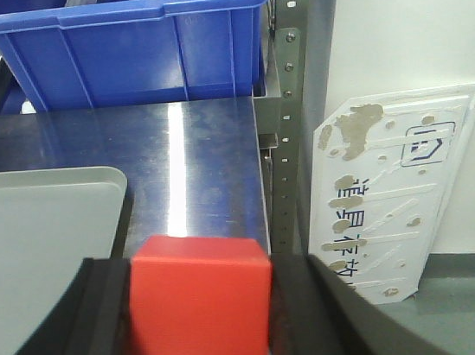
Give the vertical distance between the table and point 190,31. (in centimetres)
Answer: about 9.8 cm
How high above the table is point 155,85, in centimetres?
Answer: about 2.7 cm
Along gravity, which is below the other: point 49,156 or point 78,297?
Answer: point 49,156
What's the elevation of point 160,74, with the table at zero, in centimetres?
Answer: about 4.3 cm
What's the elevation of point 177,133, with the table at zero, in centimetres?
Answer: about 0.0 cm
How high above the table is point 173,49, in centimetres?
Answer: about 7.8 cm
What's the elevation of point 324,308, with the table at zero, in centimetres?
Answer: about 21.8 cm
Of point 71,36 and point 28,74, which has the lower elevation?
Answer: point 28,74
